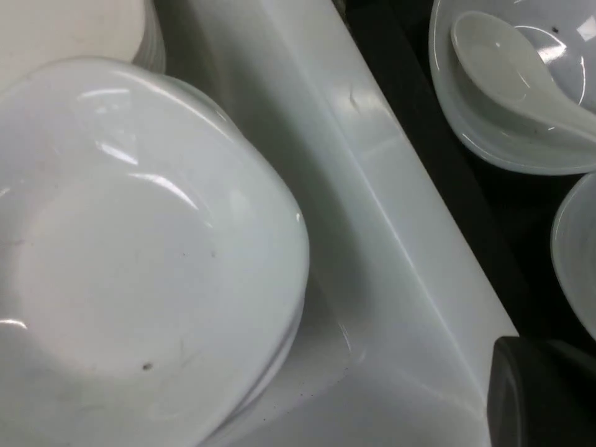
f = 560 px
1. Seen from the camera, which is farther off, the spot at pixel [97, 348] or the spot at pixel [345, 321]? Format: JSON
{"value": "spot at pixel [345, 321]"}
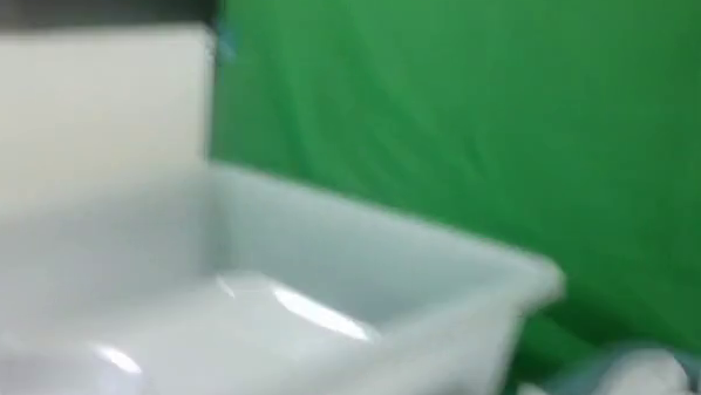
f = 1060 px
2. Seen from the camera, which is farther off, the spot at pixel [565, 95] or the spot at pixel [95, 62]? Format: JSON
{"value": "spot at pixel [95, 62]"}
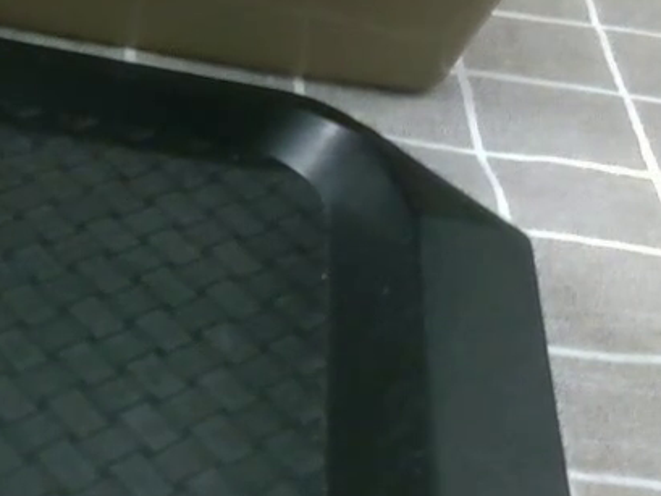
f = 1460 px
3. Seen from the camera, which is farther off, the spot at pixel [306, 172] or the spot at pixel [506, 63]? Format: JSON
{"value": "spot at pixel [506, 63]"}
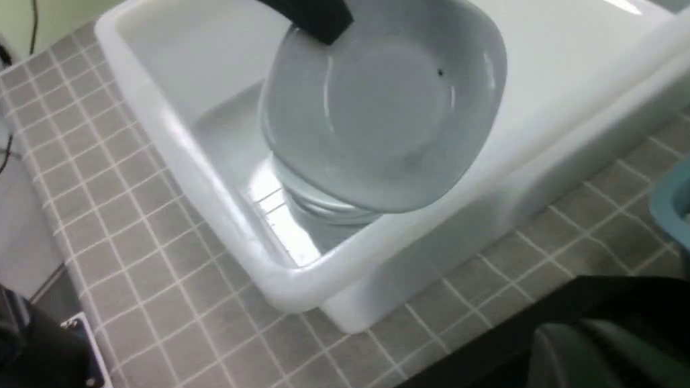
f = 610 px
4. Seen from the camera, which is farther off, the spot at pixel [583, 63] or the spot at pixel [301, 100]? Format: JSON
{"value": "spot at pixel [583, 63]"}
